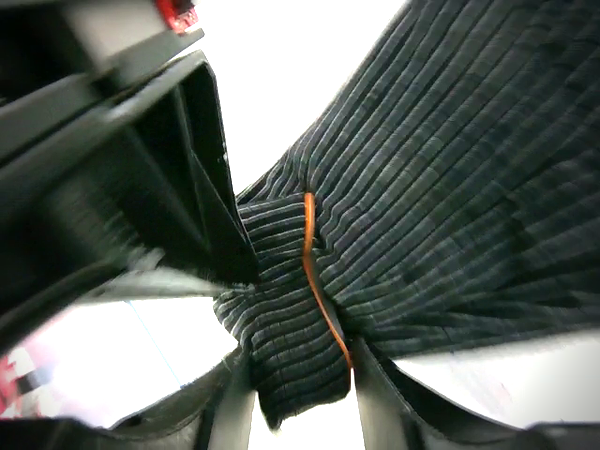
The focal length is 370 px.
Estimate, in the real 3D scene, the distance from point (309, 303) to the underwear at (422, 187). 57 mm
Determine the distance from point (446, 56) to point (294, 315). 96 mm
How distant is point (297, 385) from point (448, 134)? 94 mm
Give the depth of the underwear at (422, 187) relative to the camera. 114 mm
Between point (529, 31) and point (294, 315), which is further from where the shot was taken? point (294, 315)
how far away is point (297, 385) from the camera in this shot 126 mm
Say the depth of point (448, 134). 106 mm
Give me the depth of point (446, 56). 104 mm
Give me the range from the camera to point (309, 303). 135 mm
